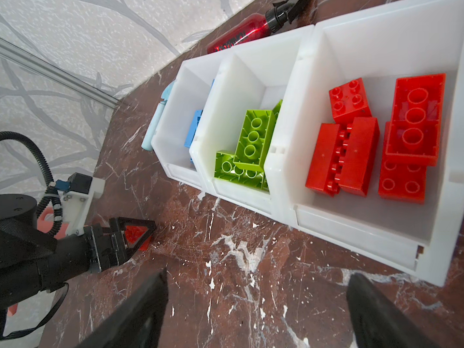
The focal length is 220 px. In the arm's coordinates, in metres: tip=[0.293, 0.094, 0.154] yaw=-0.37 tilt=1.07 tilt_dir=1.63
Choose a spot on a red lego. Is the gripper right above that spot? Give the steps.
Red lego: at (347, 96)
Spot straight below the gripper: (348, 277)
Gap right in the picture ≈ 0.039 m
Gap up in the picture ≈ 0.145 m
Picture right, in the arm's axes = (cos(yaw), sin(yaw)) = (cos(-0.37), sin(-0.37)) = (0.932, -0.362)
Picture up, in the arm's axes = (-sin(yaw), cos(yaw)) = (0.362, 0.932)
Move = gap right × picture right + gap up × picture up = 0.039 × (0.932, -0.362) + 0.145 × (0.362, 0.932) = (0.089, 0.121) m
Goal = tip + move = (0.293, 0.094) + (0.089, 0.121) = (0.382, 0.215) m
Length of the move = √(0.089² + 0.121²) = 0.150 m
Lined up (within 0.02 m)? 0.150 ≥ 0.02, so no
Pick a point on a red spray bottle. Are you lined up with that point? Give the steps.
Red spray bottle: at (259, 25)
Spot straight below the gripper: (348, 277)
Gap right in the picture ≈ -0.062 m
Gap up in the picture ≈ 0.331 m
Picture right, in the arm's axes = (cos(yaw), sin(yaw)) = (cos(-0.37), sin(-0.37)) = (0.932, -0.362)
Picture up, in the arm's axes = (-sin(yaw), cos(yaw)) = (0.362, 0.932)
Move = gap right × picture right + gap up × picture up = -0.062 × (0.932, -0.362) + 0.331 × (0.362, 0.932) = (0.062, 0.331) m
Goal = tip + move = (0.293, 0.094) + (0.062, 0.331) = (0.355, 0.425) m
Length of the move = √(0.062² + 0.331²) = 0.337 m
Lined up (within 0.02 m)? 0.337 ≥ 0.02, so no
